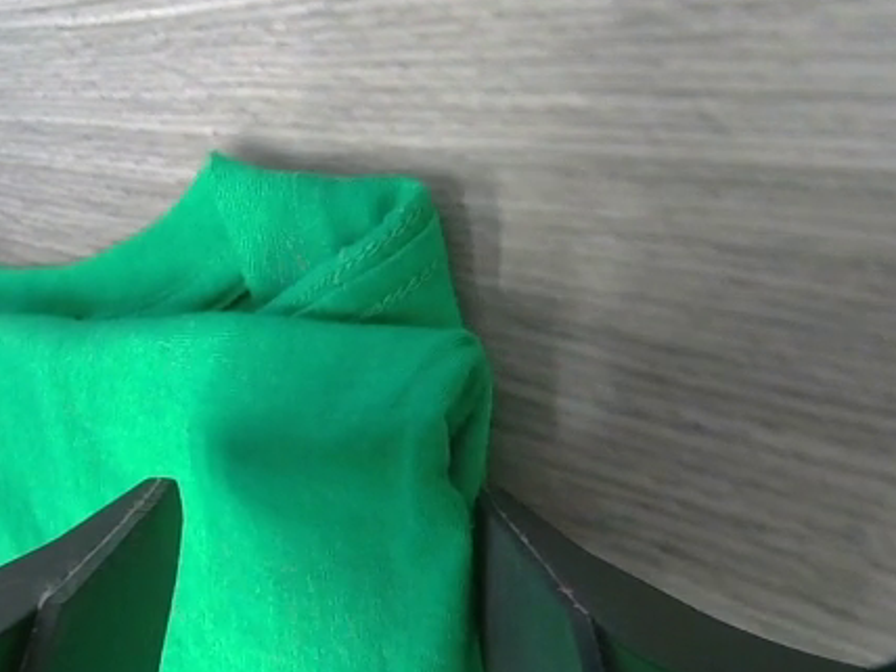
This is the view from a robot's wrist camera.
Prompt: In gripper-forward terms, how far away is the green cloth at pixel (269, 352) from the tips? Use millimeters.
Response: 20 millimeters

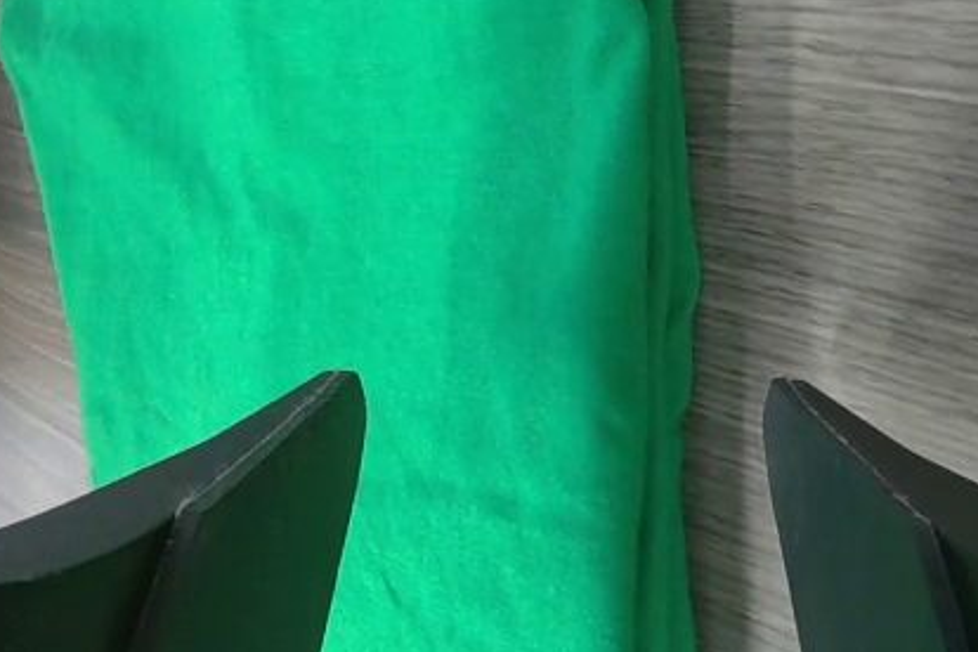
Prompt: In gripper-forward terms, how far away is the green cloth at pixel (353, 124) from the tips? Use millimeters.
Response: 69 millimeters

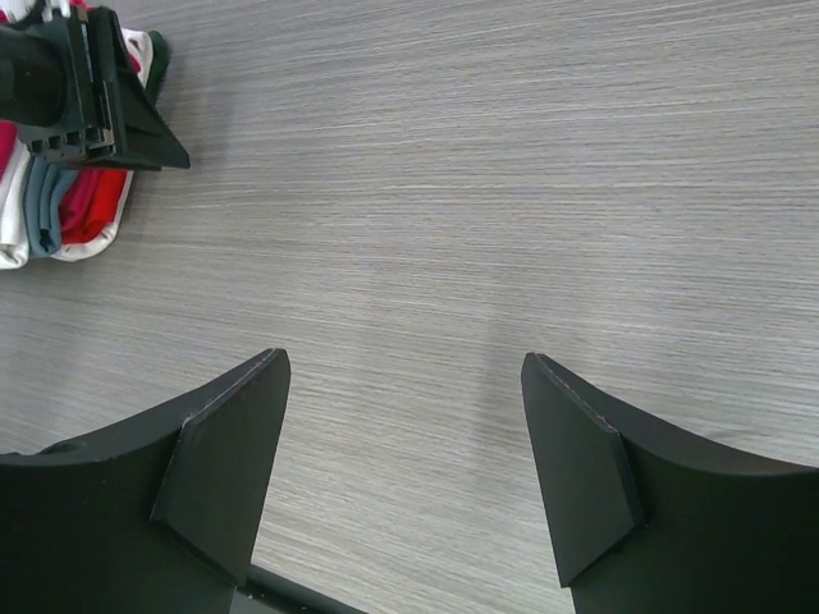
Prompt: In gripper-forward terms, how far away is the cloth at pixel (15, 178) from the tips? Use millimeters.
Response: 252 millimeters

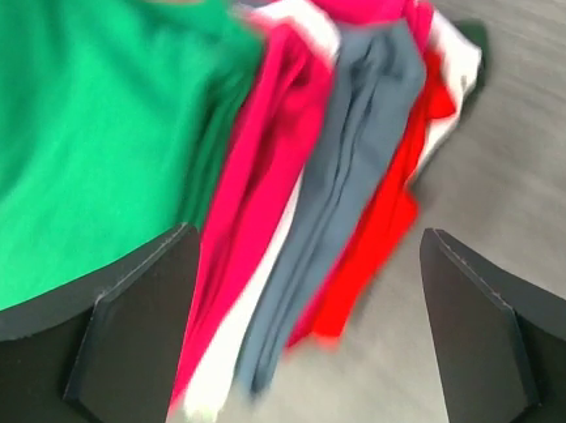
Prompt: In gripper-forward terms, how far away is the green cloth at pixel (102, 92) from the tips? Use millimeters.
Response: 120 millimeters

